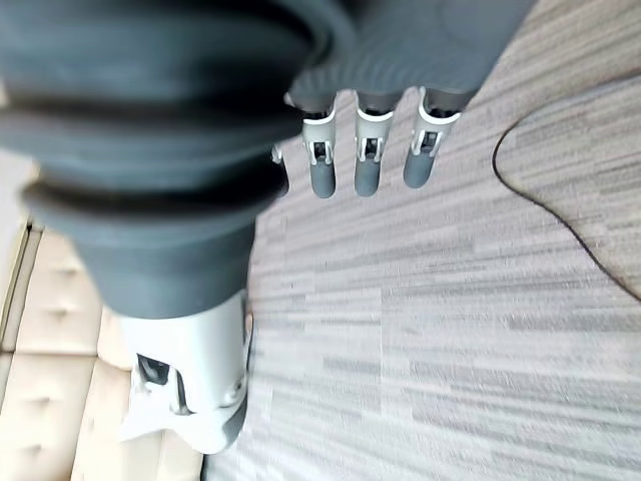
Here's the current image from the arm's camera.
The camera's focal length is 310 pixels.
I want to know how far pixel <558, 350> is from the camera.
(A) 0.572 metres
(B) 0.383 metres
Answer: (A)
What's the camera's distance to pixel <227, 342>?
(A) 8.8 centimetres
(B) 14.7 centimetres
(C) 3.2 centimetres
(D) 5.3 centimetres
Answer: (A)
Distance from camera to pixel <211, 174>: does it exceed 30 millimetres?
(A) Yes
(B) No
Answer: (A)
